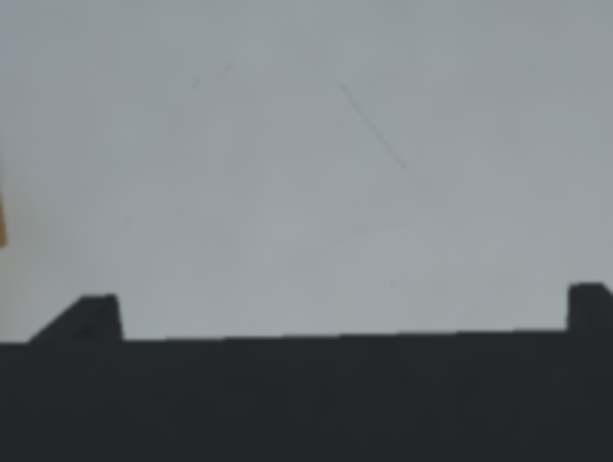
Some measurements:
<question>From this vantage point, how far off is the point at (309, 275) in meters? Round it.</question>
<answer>0.30</answer>
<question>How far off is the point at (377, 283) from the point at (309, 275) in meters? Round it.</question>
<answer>0.03</answer>
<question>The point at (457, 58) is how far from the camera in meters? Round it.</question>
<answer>0.27</answer>
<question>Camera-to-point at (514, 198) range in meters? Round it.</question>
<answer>0.28</answer>
